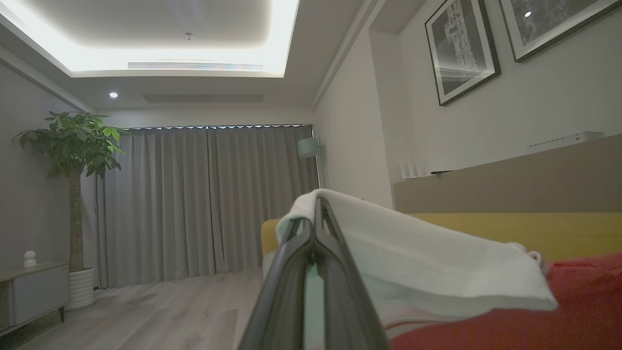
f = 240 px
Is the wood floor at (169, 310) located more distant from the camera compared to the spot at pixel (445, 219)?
yes
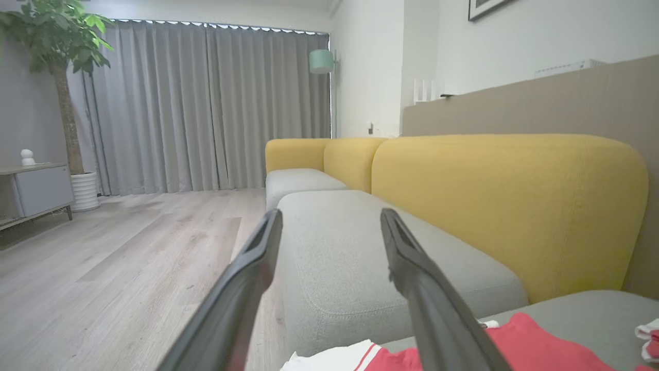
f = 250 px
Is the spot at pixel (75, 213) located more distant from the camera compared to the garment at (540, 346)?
yes
